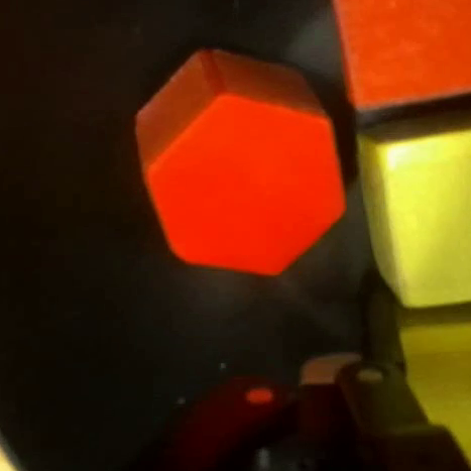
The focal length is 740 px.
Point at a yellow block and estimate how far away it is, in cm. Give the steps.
Pixel: (449, 164)
Edge pixels: (443, 114), (465, 302)
Span in pixels = sqrt((465 - 443)^2 + (302 - 114)^2) = 189 px
True span: about 3.8 cm
Depth = focal length * true span / span in pixels = 740 * 3.8 / 189 = 14.9 cm
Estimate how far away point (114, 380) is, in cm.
15.8
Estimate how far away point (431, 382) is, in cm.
15.6
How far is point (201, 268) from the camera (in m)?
0.18
